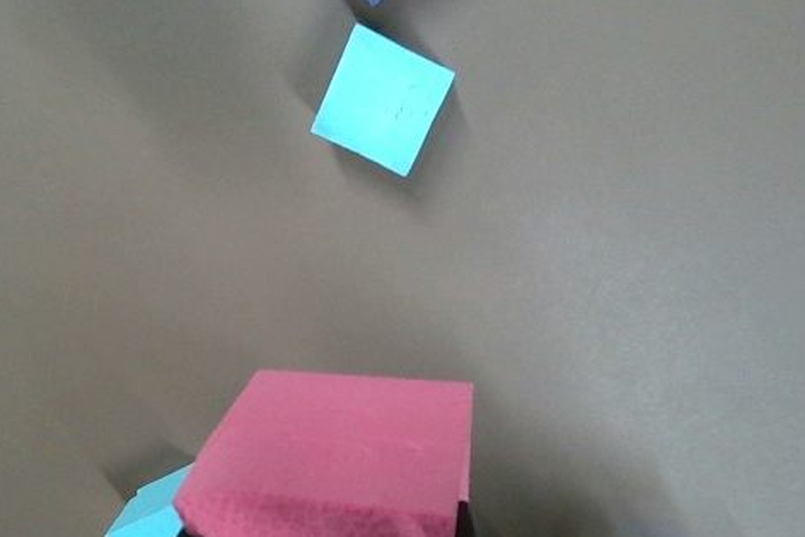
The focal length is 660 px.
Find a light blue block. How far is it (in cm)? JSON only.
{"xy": [388, 92], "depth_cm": 35.3}
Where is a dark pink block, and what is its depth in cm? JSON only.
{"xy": [323, 490], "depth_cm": 12.8}
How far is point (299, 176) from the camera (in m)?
0.429
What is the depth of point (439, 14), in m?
0.393
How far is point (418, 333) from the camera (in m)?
0.456
